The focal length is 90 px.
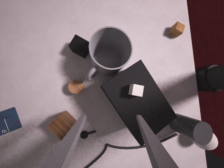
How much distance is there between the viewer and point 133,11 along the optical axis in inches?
11.37

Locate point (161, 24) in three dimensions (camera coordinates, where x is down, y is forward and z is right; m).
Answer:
(-0.194, 0.301, 0.160)

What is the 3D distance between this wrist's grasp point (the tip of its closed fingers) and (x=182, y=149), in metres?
0.314

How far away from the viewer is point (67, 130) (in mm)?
202

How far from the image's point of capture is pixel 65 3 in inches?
10.26

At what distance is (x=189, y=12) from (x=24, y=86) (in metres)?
0.899

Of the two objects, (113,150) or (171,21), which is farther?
(171,21)

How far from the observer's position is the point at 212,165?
1.124 metres

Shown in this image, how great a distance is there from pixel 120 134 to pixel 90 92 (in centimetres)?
14.6

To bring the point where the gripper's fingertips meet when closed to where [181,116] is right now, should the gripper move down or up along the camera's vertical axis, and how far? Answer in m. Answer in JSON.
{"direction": "down", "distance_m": 0.048}

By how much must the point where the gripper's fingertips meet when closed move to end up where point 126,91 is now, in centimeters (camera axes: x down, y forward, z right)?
(-2.9, 5.1, 2.8)

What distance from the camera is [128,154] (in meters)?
0.263

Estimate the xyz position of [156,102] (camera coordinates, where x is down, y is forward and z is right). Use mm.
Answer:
(37, 186, 89)

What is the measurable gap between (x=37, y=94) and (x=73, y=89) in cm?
9.8

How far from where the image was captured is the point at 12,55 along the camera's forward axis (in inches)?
9.26

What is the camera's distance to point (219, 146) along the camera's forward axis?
1.566ft

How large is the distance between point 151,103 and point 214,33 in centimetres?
59.3

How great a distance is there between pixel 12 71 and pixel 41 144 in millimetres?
197

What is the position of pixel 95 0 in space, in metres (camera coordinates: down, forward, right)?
(-0.244, 0.274, -0.048)

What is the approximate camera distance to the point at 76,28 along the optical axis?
261mm

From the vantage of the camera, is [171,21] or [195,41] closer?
[171,21]

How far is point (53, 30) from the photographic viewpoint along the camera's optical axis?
25.2 centimetres

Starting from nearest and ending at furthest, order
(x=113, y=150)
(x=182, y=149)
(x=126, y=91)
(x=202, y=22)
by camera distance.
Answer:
1. (x=126, y=91)
2. (x=113, y=150)
3. (x=182, y=149)
4. (x=202, y=22)

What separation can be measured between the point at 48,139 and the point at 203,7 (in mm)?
895

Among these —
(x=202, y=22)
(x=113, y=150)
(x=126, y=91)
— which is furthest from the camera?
(x=202, y=22)
